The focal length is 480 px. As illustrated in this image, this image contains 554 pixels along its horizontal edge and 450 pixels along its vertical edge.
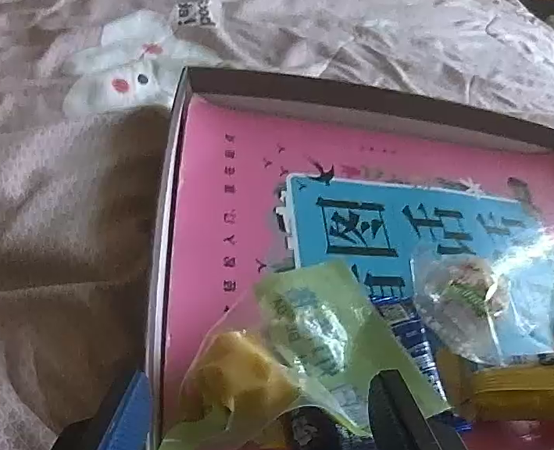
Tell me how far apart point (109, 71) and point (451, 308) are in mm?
243

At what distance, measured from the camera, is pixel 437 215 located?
0.266 m

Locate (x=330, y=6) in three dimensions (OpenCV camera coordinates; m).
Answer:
(0.058, -0.235, 0.480)

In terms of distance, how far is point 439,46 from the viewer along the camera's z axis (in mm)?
477

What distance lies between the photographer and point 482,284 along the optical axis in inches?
7.19

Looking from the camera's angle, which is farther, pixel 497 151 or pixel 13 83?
pixel 497 151

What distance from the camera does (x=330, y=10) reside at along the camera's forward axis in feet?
1.541

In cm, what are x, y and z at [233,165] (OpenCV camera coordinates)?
(-2.3, -3.2, 25.7)

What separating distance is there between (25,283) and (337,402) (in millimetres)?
136

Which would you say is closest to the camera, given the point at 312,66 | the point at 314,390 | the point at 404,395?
the point at 404,395

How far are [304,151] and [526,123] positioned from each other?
173 mm

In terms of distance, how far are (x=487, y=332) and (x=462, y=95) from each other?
0.290 m

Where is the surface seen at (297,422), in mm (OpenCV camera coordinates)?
(7, 68, 157)

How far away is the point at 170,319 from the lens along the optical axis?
19.1 centimetres

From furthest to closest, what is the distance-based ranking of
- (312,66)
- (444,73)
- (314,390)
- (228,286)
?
(444,73), (312,66), (228,286), (314,390)

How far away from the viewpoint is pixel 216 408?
144 millimetres

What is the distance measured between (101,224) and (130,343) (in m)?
0.058

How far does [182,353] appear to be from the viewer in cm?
18.1

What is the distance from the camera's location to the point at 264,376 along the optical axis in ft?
0.478

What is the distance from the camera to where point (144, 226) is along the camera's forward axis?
21.2 centimetres

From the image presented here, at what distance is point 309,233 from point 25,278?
0.135m

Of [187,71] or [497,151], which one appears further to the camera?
[497,151]

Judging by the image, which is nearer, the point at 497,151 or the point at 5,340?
the point at 5,340
